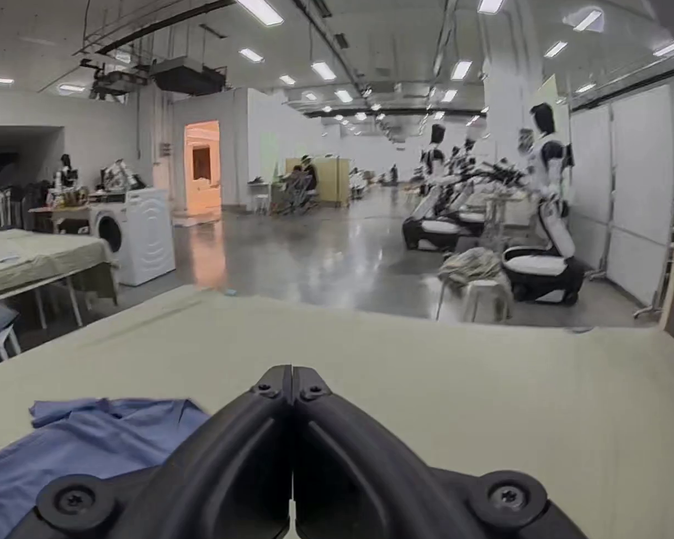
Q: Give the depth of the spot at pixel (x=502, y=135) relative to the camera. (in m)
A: About 4.843 m.
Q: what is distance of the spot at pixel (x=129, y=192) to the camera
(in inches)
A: About 84.0 in.
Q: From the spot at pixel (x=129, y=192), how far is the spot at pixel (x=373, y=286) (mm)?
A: About 2287 mm.
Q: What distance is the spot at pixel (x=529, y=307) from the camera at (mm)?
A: About 2166 mm.
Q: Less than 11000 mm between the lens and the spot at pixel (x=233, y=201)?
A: Yes.
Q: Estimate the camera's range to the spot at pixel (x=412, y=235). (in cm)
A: About 383.7 cm.
